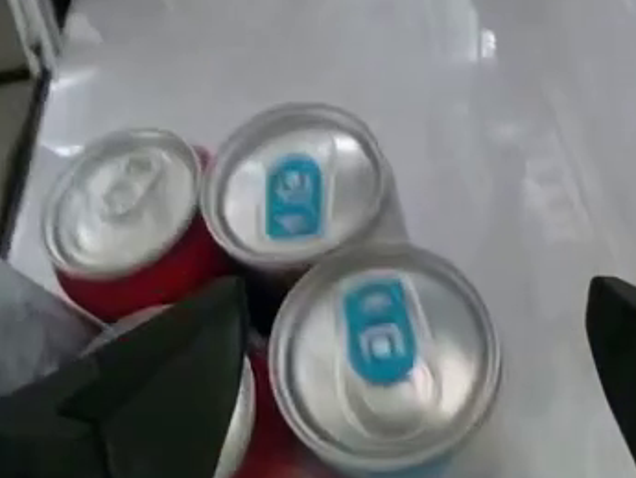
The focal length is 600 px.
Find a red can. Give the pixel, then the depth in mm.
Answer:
(122, 203), 188 mm

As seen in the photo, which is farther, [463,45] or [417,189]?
[463,45]

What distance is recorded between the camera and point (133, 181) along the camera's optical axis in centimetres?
19.1

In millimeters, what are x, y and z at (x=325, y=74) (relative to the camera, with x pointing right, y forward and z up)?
(5, 367, 102)

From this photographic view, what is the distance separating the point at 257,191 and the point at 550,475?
16.6 centimetres

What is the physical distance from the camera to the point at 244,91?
1.243ft

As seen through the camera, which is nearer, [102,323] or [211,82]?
[102,323]

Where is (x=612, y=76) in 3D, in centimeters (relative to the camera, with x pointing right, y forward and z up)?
(16.2, 31.2, 8.9)

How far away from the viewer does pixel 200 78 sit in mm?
395

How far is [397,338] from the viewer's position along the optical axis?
0.441ft

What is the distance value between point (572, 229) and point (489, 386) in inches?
6.97

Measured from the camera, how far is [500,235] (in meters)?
0.285

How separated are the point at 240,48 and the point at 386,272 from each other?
0.298m

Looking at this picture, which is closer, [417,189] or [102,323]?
[102,323]

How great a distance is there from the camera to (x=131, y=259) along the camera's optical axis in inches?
6.95

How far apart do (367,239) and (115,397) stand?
9.3 cm

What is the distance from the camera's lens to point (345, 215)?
0.153 m

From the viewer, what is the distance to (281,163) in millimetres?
165
